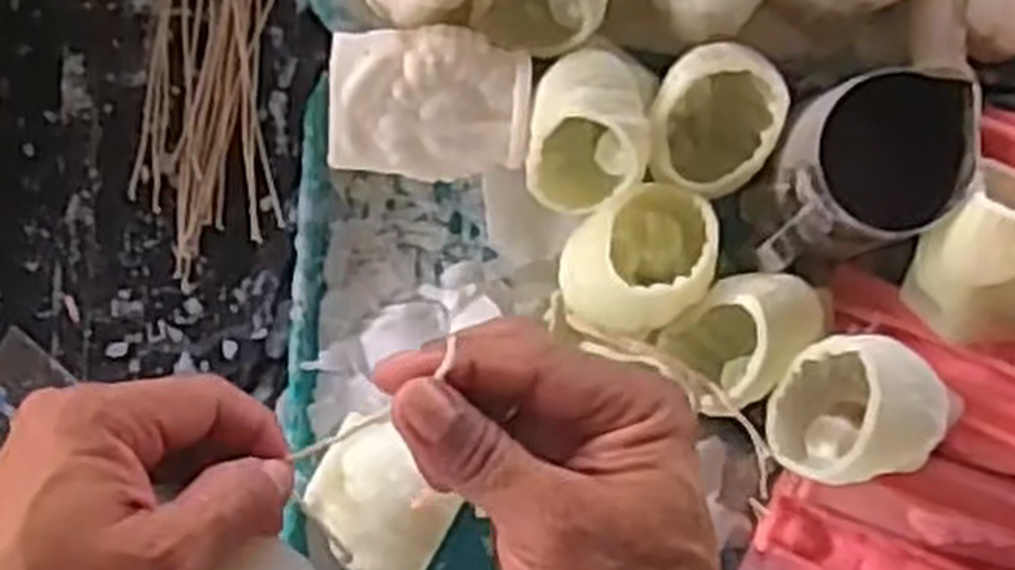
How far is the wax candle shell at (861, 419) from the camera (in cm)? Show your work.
Endpoints: (765, 410), (957, 410)
Actual span ≈ 9.6 cm
Apparent span = 957 - 765 = 192 px
Focal length ≈ 1180 px
Distance from the camera = focal length × actual span / apparent span = 1180 × 9.6 / 192 = 59.0 cm
